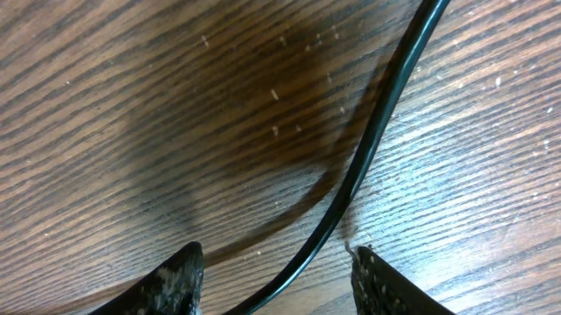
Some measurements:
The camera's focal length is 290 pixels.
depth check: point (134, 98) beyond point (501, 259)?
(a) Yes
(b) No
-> b
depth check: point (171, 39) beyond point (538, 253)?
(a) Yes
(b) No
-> b
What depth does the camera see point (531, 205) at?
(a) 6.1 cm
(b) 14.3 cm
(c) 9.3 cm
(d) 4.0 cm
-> c
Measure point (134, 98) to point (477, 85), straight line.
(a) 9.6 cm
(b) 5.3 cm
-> a
